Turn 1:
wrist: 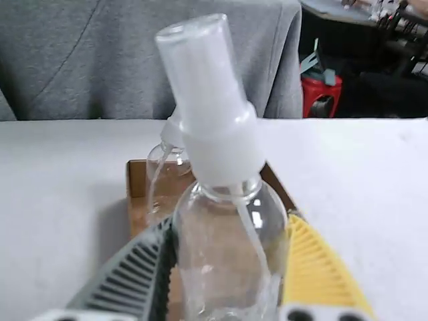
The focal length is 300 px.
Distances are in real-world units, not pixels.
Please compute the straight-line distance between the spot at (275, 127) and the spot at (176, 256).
16.4 inches
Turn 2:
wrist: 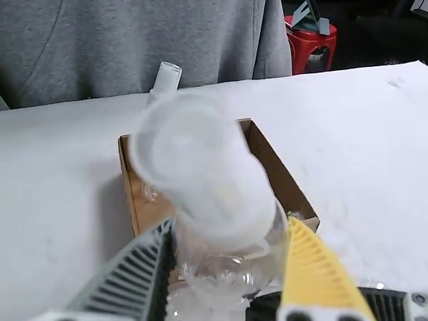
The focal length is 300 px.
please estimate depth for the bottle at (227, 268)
4.4 inches
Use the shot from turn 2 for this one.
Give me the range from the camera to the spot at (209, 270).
4.4 inches
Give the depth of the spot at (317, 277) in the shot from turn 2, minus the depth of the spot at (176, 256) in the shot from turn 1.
-1.1 inches
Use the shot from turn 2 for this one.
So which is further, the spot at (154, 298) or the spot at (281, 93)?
The spot at (281, 93)
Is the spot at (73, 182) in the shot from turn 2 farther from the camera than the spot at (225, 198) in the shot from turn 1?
Yep
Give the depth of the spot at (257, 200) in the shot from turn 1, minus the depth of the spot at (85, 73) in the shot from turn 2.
-14.7 inches
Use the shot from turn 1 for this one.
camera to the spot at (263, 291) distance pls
4.5 inches
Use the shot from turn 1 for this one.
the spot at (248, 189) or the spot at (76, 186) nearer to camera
The spot at (248, 189)
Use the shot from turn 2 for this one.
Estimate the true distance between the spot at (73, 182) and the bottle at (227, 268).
11.1 inches
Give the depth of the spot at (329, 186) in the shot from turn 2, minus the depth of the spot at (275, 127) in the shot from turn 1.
-5.2 inches
